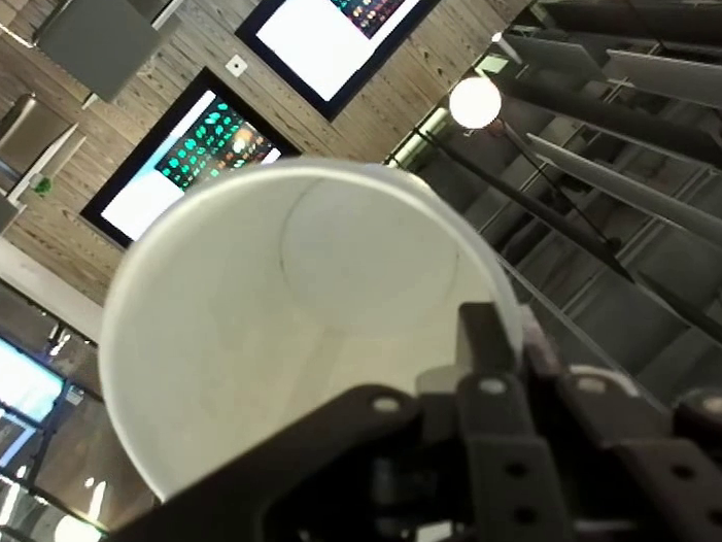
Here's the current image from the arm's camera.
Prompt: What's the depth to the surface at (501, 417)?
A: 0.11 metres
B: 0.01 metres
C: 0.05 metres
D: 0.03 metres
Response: A

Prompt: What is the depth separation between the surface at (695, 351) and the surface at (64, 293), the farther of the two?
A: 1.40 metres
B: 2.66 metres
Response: A

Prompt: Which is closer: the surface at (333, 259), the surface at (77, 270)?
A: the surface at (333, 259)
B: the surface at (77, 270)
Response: A

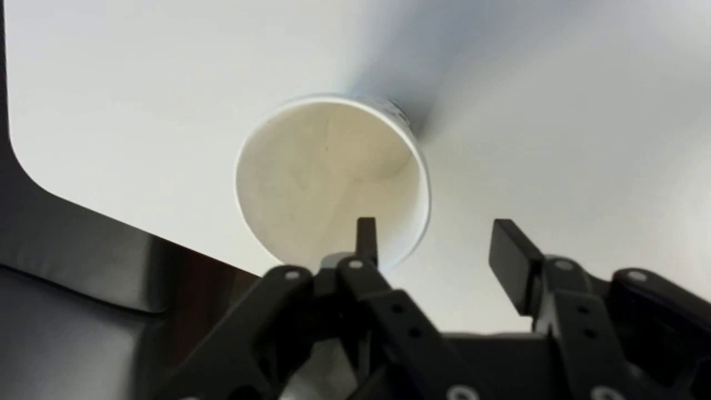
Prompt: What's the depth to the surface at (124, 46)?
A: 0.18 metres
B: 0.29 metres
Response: B

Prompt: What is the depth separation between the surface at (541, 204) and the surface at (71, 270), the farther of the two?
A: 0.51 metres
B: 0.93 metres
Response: A

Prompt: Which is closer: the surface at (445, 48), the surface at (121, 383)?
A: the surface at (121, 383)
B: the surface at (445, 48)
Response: B

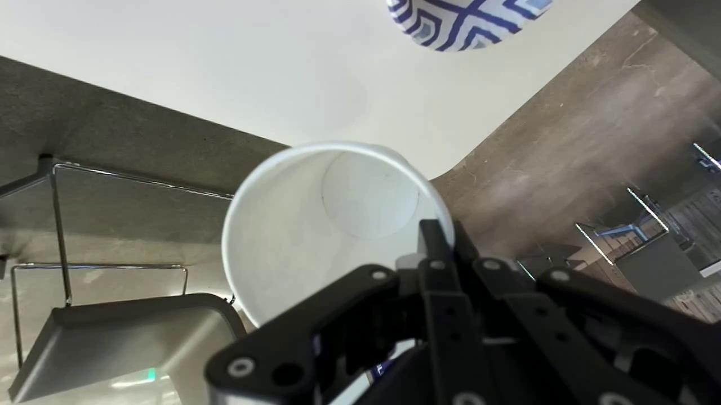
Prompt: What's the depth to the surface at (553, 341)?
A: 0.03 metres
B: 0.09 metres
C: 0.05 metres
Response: B

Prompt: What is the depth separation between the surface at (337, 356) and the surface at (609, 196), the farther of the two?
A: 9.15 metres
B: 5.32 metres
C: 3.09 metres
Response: C

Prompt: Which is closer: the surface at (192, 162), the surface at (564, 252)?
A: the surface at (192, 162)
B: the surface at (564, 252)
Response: A

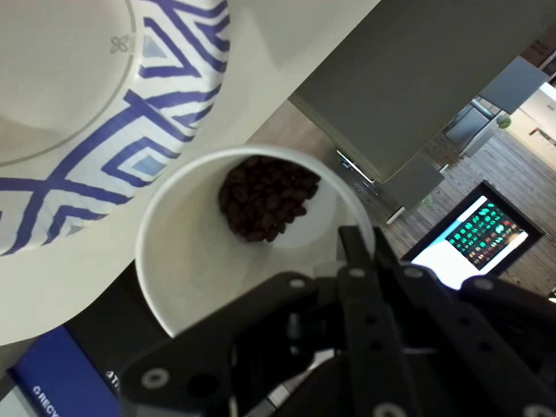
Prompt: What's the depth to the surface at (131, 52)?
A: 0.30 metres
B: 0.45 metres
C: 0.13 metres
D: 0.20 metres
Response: D

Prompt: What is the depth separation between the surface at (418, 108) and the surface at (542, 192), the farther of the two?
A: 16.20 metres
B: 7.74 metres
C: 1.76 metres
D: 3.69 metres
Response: D

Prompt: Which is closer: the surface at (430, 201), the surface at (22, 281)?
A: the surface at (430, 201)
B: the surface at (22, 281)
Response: B

